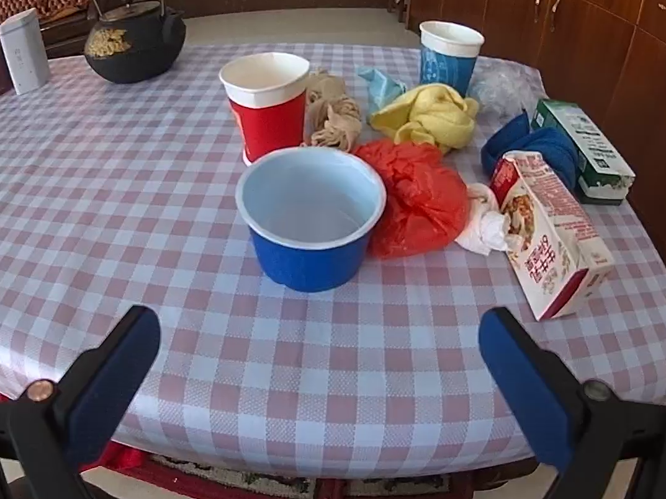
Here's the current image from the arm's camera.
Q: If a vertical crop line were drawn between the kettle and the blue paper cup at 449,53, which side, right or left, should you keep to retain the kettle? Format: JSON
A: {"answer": "left"}
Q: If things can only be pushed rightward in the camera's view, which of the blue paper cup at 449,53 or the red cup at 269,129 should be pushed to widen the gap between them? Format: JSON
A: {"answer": "the blue paper cup"}
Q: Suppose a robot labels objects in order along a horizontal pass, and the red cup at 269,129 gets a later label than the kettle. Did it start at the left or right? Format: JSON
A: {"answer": "left"}
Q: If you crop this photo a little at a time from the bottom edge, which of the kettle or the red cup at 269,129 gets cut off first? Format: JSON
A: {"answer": "the red cup"}
